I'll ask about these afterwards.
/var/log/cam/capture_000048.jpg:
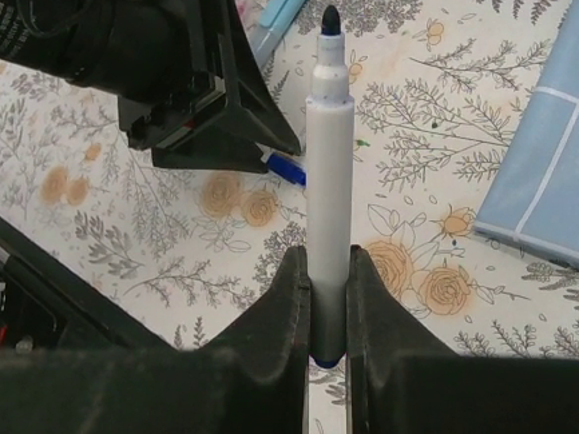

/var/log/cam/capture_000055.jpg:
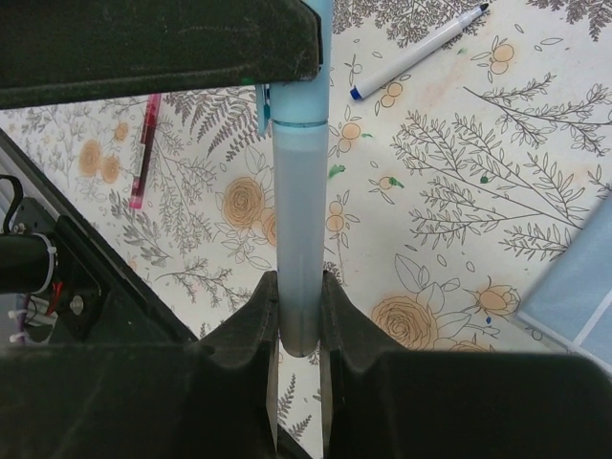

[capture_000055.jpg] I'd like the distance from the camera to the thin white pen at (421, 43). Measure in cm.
21.9
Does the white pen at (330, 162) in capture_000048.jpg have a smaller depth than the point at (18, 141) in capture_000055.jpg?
yep
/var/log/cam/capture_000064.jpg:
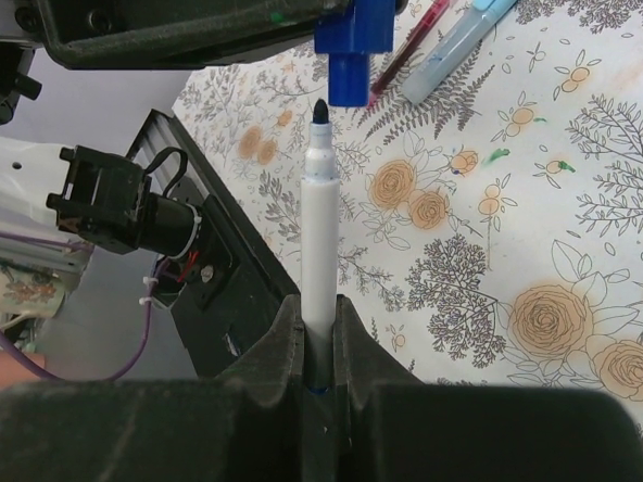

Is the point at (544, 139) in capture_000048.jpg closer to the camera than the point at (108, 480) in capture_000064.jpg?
nope
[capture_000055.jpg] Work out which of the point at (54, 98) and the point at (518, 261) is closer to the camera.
point at (54, 98)
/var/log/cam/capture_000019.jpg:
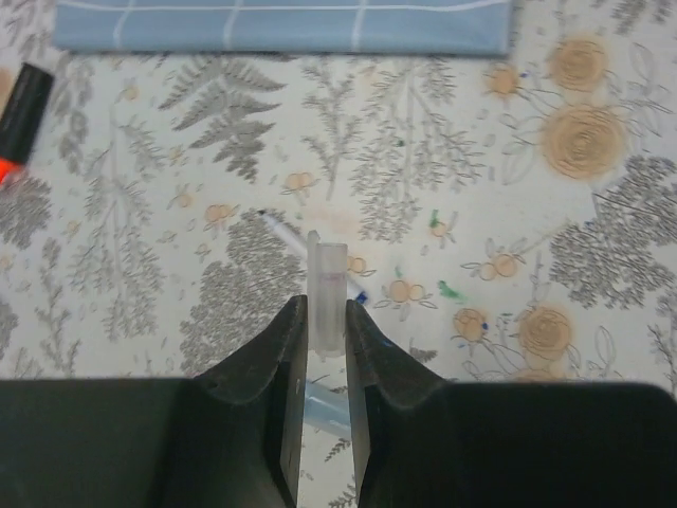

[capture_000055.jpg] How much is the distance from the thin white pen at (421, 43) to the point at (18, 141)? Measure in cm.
50.5
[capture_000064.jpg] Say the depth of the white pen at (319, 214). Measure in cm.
9.9
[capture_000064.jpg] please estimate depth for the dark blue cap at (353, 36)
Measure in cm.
8.2
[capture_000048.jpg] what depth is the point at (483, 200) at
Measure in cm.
27.8
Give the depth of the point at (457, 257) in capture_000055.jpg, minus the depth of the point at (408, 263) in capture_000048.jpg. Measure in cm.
-9.3
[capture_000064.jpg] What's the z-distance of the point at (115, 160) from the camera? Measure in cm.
40.4
